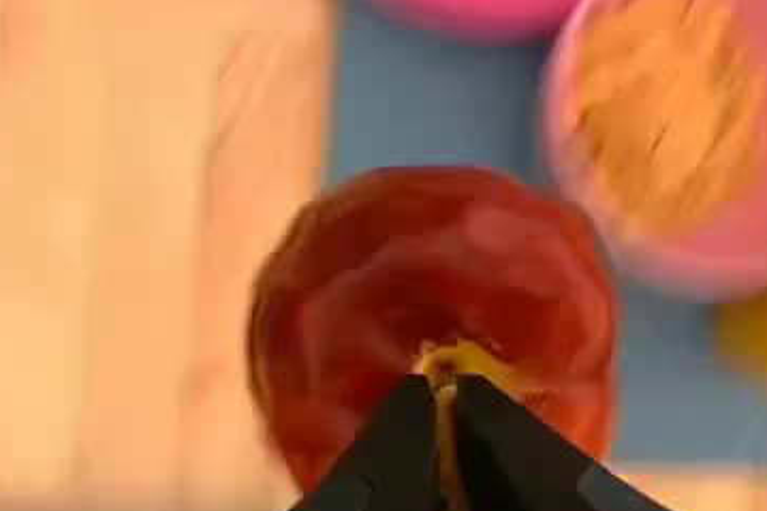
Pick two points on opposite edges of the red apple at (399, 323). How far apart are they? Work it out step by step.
True size ≈ 6.9 cm
Opposite edges: (248, 341), (613, 299)
Apparent size = √((613 - 248)² + (341 - 299)²) = 367 px
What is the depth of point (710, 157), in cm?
31.9
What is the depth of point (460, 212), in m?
0.122
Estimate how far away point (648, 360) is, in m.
0.363
